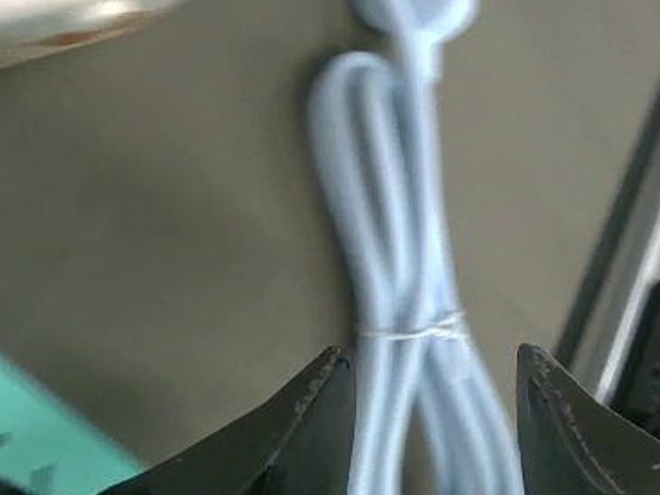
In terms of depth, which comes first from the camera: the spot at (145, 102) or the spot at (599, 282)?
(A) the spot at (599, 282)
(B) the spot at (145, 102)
(B) the spot at (145, 102)
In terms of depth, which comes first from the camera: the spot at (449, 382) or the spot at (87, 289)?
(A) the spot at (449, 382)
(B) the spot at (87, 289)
(B) the spot at (87, 289)
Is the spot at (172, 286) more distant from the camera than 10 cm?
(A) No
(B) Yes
(B) Yes
